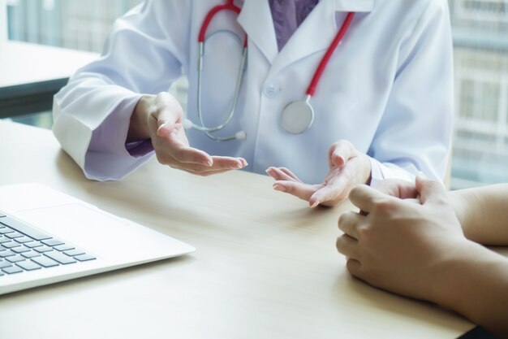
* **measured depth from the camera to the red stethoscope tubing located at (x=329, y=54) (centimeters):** 147.3
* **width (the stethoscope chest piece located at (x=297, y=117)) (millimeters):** 45
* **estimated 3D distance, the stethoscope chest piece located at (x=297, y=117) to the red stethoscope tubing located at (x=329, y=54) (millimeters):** 87
